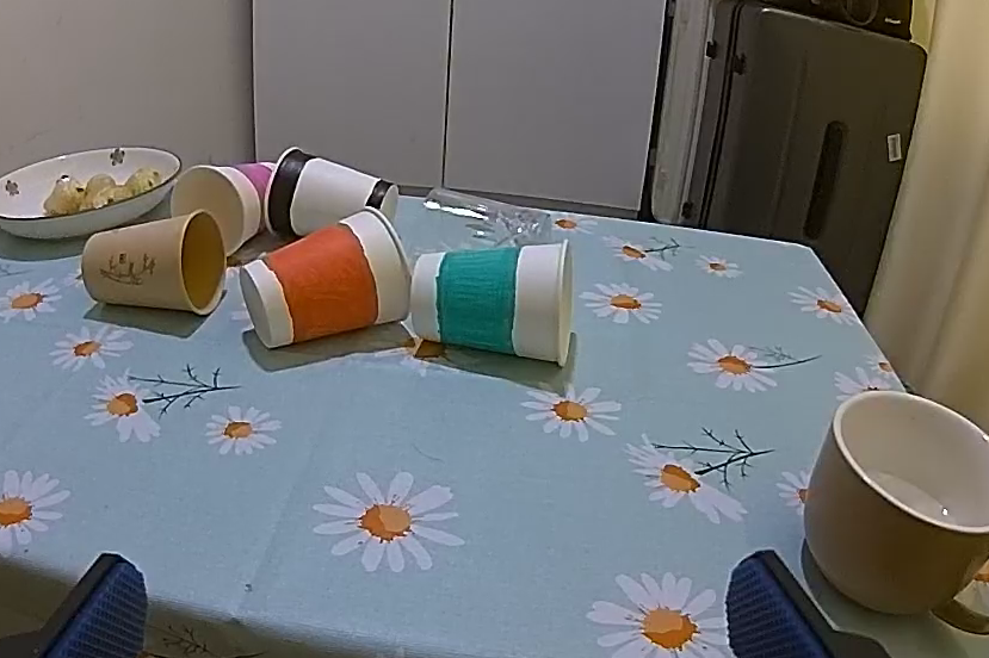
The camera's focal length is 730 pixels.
The orange-banded paper cup at pixel [337, 278] measures 6 centimeters across.
To fit around the teal-banded cup at pixel [489, 299], the fingers should spread 6 centimeters.
Along its longest axis, the orange-banded paper cup at pixel [337, 278] measures 10 centimeters.
Out of the beige mug at pixel [894, 520] and the orange-banded paper cup at pixel [337, 278], the one further from the camera is the orange-banded paper cup.
